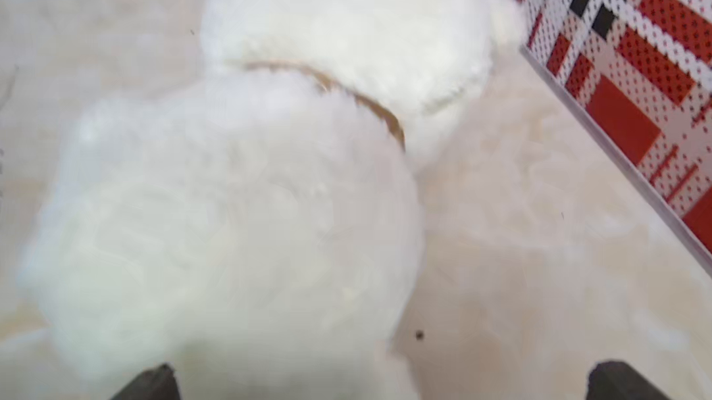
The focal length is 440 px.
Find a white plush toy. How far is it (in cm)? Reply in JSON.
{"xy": [227, 247], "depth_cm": 11.5}
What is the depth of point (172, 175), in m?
0.124
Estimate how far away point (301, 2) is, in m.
0.182
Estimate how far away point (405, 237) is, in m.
0.143
